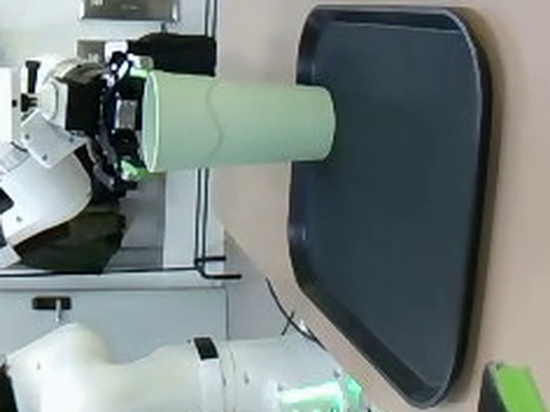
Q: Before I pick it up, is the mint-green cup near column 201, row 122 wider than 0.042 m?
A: Yes.
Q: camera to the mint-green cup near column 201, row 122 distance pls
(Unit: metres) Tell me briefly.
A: The range from the camera to the mint-green cup near column 201, row 122 is 0.688 m.
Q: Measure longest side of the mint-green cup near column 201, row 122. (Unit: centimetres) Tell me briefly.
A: Measured along its longest side, the mint-green cup near column 201, row 122 is about 16.5 cm.
